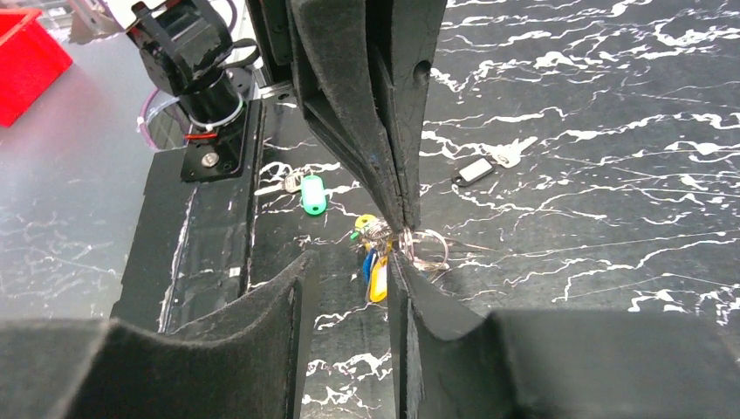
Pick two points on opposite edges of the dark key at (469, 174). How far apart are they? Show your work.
Actual size ≈ 4.1 cm
Edge pixels: (455, 183), (490, 163)
Size in the image = √((490 - 455)² + (183 - 163)²) = 40 px
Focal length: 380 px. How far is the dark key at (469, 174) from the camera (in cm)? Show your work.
Distance = focal length × actual size / size in the image = 380 × 4.1 / 40 = 38.9 cm
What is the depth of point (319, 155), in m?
0.42
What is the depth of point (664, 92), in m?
0.41
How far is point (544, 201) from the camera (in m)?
0.35
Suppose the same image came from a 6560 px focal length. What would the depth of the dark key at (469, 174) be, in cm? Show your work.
Distance = focal length × actual size / size in the image = 6560 × 4.1 / 40 = 672.4 cm
